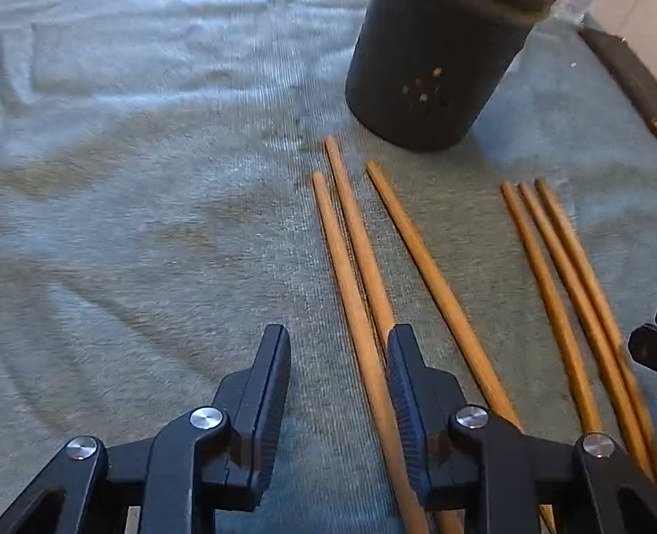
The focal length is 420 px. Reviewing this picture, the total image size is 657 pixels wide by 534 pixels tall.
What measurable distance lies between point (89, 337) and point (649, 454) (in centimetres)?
25.1

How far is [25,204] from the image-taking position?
0.156 meters

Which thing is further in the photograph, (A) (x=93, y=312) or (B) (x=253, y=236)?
(B) (x=253, y=236)

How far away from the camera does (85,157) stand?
6.84 inches

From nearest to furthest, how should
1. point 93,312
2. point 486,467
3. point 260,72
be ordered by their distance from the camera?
point 486,467
point 93,312
point 260,72

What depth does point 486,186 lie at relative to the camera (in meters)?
0.207

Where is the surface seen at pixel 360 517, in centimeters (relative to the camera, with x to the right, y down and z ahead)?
(1.0, 8.7, 12.7)

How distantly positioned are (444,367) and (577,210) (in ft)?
0.435

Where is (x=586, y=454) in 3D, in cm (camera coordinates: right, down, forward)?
(5.0, 3.8, 6.6)

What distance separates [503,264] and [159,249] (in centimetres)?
15.2

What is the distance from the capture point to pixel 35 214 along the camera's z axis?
0.511 ft

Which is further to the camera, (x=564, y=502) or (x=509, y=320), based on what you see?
(x=509, y=320)

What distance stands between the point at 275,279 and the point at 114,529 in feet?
0.371

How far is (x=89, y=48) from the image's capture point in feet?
0.692

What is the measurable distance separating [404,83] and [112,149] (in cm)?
14.2

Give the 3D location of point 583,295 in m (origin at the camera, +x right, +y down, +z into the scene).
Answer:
(0.124, 0.016, 0.179)

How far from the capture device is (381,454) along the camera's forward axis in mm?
139

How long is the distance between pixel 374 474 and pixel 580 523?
8.8cm

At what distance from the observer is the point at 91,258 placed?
0.501 ft

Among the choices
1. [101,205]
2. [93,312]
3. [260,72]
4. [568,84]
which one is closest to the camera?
[93,312]

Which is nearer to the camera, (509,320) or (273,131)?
(509,320)

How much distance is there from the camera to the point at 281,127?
201mm

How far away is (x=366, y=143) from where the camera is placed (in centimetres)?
20.6
